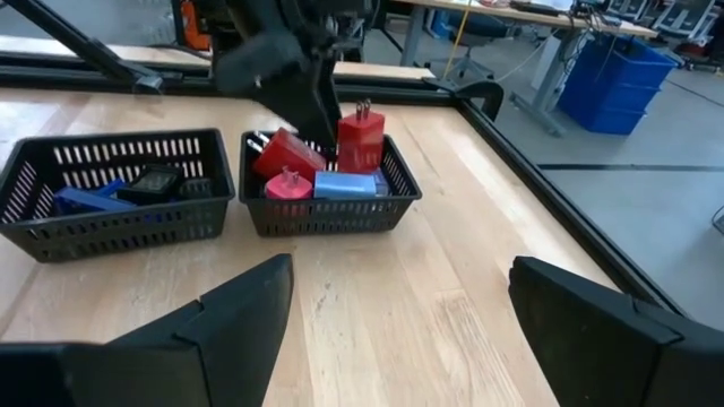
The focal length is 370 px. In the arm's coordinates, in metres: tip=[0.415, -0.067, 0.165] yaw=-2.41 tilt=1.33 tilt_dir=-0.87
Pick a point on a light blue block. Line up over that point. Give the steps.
Light blue block: at (345, 184)
Where the gripper would land: below the picture
Offset right in the picture ≈ -0.016 m
Offset up in the picture ≈ 0.198 m
Picture right, in the arm's axes = (cos(yaw), sin(yaw)) = (cos(-2.41), sin(-2.41)) = (-0.744, -0.668)
Picture up, in the arm's axes = (-sin(yaw), cos(yaw)) = (0.668, -0.744)
Move = offset right * picture right + offset up * picture up = -0.016 * (-0.744, -0.668) + 0.198 * (0.668, -0.744) = (0.144, -0.137) m
New position = tip + move = (0.415, -0.067) + (0.144, -0.137) = (0.559, -0.204) m
Distance to move = sqrt(0.144^2 + (-0.137)^2) = 0.199 m
Lined up to begin with (within 0.02 m)? 0.199 >= 0.02, so no
